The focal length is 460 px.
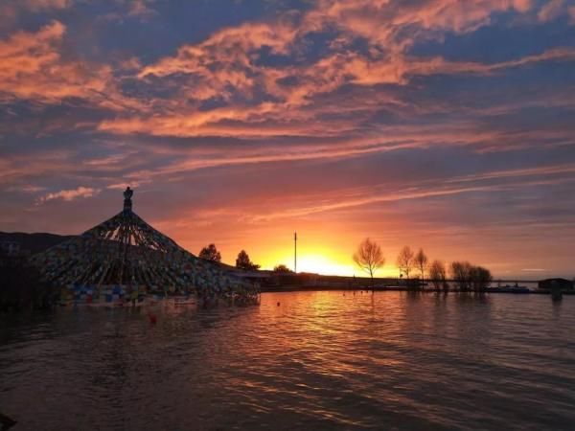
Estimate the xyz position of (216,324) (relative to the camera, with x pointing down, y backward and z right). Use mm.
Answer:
(8030, -33656, -5271)

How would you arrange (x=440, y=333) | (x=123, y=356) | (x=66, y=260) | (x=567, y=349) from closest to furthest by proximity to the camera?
(x=123, y=356) → (x=567, y=349) → (x=440, y=333) → (x=66, y=260)

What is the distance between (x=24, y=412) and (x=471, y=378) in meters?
15.0

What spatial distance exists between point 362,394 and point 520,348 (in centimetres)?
1420

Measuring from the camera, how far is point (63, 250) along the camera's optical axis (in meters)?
51.0

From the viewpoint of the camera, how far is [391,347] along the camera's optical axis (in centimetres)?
2436

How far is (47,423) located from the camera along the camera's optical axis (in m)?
11.7

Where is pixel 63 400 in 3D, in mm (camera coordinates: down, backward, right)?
(5599, -13766, -6756)

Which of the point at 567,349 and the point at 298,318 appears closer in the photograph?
the point at 567,349

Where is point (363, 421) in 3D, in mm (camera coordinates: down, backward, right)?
(5521, -12188, 2037)

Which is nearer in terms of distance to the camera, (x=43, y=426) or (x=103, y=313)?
(x=43, y=426)

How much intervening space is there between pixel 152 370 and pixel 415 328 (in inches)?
841

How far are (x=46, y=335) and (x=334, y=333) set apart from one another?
17.6 meters

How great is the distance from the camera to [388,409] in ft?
43.6

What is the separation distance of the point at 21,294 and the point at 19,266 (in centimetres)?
276

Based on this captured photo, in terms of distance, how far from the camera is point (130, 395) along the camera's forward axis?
14.5 meters

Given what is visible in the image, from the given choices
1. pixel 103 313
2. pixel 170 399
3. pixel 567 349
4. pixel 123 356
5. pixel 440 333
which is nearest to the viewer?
pixel 170 399

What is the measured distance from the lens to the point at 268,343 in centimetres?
2534

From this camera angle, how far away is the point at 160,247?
181 ft

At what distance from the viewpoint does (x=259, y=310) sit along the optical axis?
47.8 meters

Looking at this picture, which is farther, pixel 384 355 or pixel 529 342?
pixel 529 342

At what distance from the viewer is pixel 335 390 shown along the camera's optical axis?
1540 cm

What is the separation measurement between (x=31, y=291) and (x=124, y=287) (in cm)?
1022
